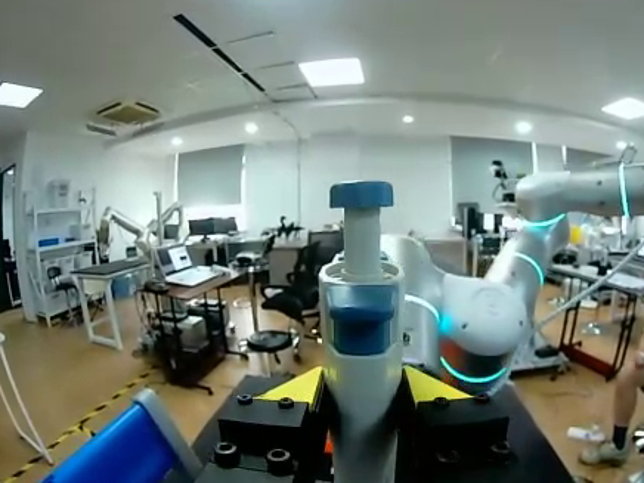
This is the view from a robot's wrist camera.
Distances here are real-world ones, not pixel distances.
Between the spot at pixel (572, 76) and the spot at pixel (525, 107), the distance is 108 cm.
In the depth comparison of the spot at pixel (248, 188) and the spot at pixel (309, 352), the closer one is the spot at pixel (309, 352).
The spot at pixel (248, 188) and the spot at pixel (309, 352) sit about 383 cm from each other.
The range offset of the spot at pixel (525, 107) beyond the spot at pixel (186, 356) is 86 cm.
